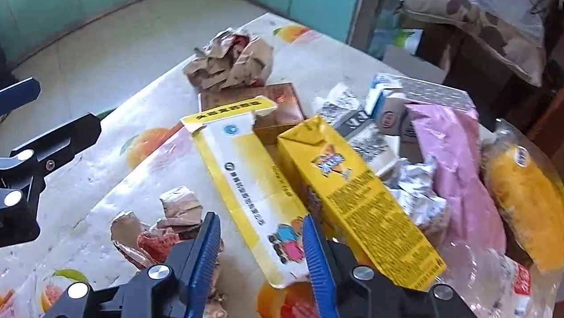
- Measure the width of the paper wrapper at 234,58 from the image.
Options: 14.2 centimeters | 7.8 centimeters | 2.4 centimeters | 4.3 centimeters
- 7.8 centimeters
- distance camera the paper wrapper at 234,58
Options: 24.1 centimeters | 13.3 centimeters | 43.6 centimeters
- 24.1 centimeters
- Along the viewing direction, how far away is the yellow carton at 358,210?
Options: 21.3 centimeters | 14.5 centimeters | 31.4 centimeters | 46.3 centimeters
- 14.5 centimeters
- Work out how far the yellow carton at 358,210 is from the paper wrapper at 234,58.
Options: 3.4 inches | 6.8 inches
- 6.8 inches
